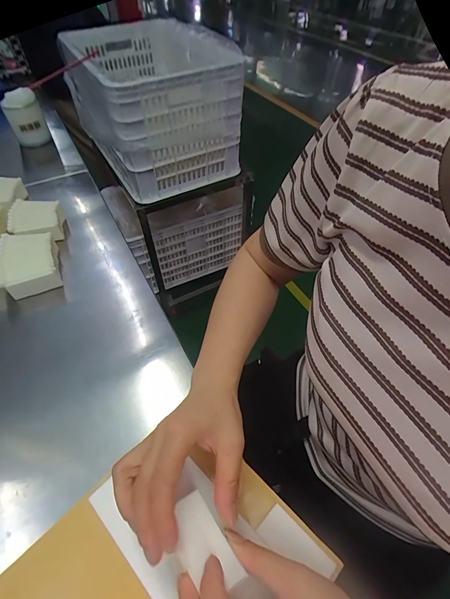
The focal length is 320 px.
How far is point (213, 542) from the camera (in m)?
0.25
